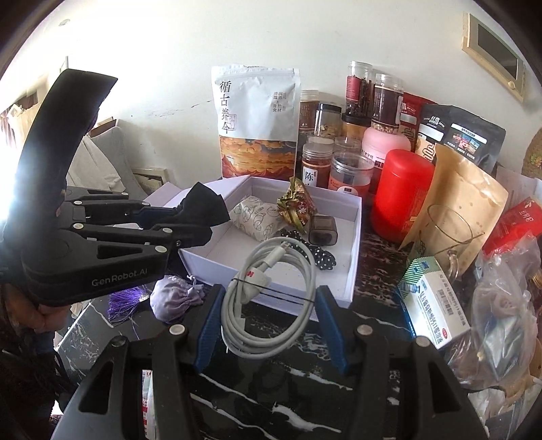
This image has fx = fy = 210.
How much distance separates the camera from the surface at x=359, y=70?
A. 32.9 cm B. 64.5 cm
A. 32.9 cm

Roughly how much farther back than the surface at x=380, y=185 is the surface at x=139, y=169?
A. 59.9 cm B. 42.3 cm C. 119.9 cm D. 84.7 cm
A. 59.9 cm

Depth to the surface at x=370, y=151, please.
A. 95.4 cm B. 21.8 cm C. 58.4 cm D. 35.7 cm
D. 35.7 cm

Which is farther out, the surface at x=248, y=411 or the surface at x=406, y=333?
A. the surface at x=406, y=333 B. the surface at x=248, y=411
A. the surface at x=406, y=333

depth of the surface at x=171, y=307
A. 22.8 cm B. 34.7 cm
A. 22.8 cm

